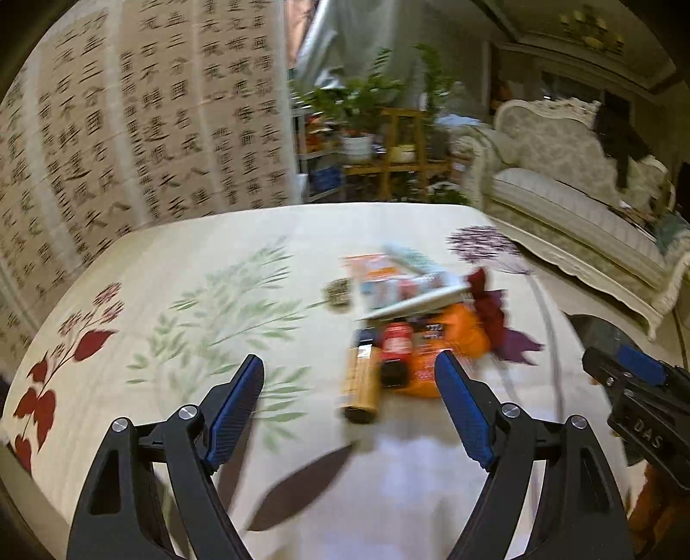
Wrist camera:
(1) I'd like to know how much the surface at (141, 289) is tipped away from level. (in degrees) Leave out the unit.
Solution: 0
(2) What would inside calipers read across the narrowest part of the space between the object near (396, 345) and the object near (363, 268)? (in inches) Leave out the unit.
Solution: 2
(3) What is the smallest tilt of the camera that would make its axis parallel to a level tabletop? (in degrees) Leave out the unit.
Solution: 38
